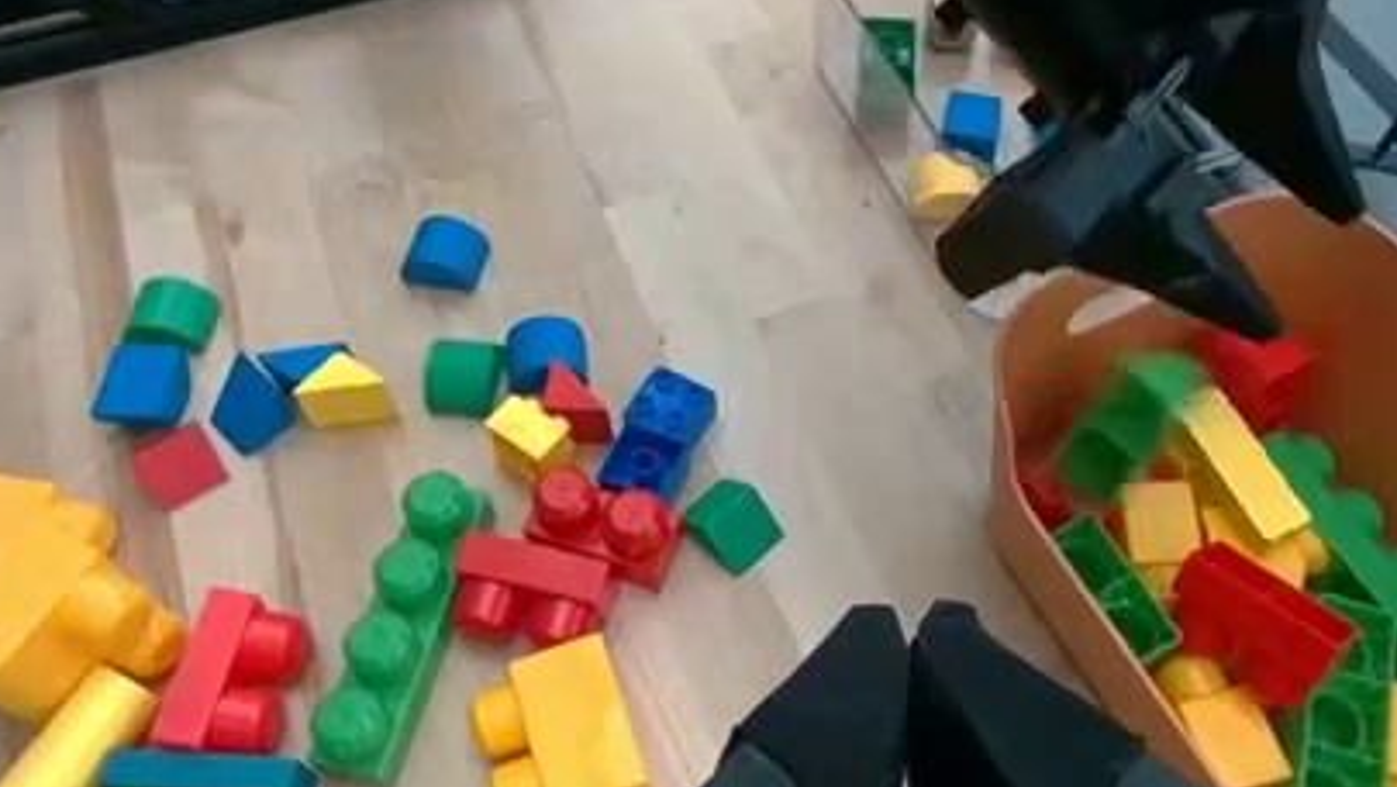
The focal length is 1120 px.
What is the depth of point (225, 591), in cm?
44.3
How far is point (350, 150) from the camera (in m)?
0.610
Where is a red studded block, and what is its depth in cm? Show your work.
Pixel: (615, 526)
Edge pixels: (537, 492), (677, 553)
Size in the image = sqrt((677 - 537)^2 + (553 - 492)^2) = 153 px
True size ≈ 6.3 cm
Distance = focal length * true size / size in the image = 1120 * 6.3 / 153 = 46.1 cm
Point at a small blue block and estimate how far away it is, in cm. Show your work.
Pixel: (143, 402)
Edge pixels: (101, 384), (187, 384)
Size in the image = 187 - 101 = 86 px
True size ≈ 3.6 cm
Distance = focal length * true size / size in the image = 1120 * 3.6 / 86 = 46.9 cm
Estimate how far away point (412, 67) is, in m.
0.644
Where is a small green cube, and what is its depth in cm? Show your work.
Pixel: (732, 516)
Edge pixels: (706, 495), (765, 553)
Size in the image = sqrt((765 - 706)^2 + (553 - 495)^2) = 83 px
True size ≈ 3.6 cm
Distance = focal length * true size / size in the image = 1120 * 3.6 / 83 = 48.6 cm
